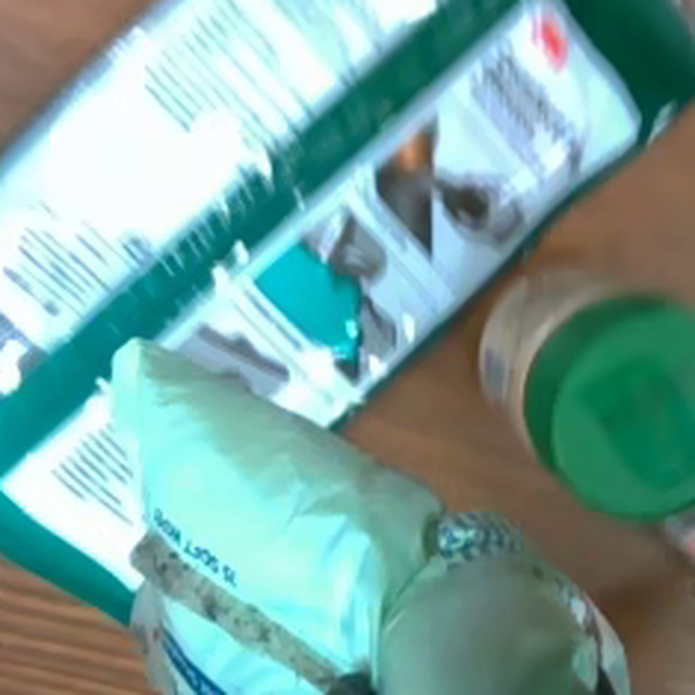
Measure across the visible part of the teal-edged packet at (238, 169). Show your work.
Physical span ≈ 13.4 cm
Edges: (120, 40), (409, 357)
Apparent span = √((409 - 120)² + (357 - 40)²) = 429 px
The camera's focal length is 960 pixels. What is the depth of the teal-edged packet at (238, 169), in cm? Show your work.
Depth = focal length × physical span / apparent span = 960 × 13.4 / 429 = 30.0 cm
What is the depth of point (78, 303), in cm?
30.0
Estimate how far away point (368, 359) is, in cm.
32.9
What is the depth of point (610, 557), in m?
0.39
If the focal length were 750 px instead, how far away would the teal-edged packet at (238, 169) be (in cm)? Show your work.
Depth = focal length × physical span / apparent span = 750 × 13.4 / 429 = 23.4 cm
